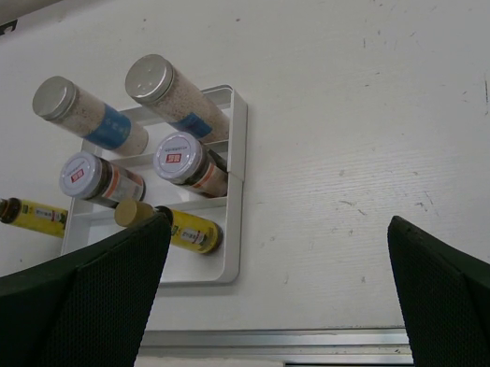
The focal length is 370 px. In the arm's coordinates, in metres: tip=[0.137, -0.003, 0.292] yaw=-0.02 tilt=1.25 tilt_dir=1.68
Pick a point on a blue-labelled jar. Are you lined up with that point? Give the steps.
Blue-labelled jar: pixel (61, 103)
Going straight down, the gripper lands at: (377, 282)
Error right in the picture ≈ -0.344 m
Error up in the picture ≈ 0.204 m
Picture right, in the arm's axes = (cos(yaw), sin(yaw)) = (cos(-0.02), sin(-0.02)) = (1.000, -0.020)
Picture up, in the arm's axes = (-sin(yaw), cos(yaw)) = (0.020, 1.000)
Move = error right × picture right + error up × picture up = -0.344 × (1.000, -0.020) + 0.204 × (0.020, 1.000) = (-0.340, 0.211) m
Goal = tip + move = (0.137, -0.003) + (-0.340, 0.211) = (-0.203, 0.208) m
Length of the move = √((-0.340)² + 0.211²) = 0.400 m
Lined up (within 0.02 m)? 0.400 ≥ 0.02, so no
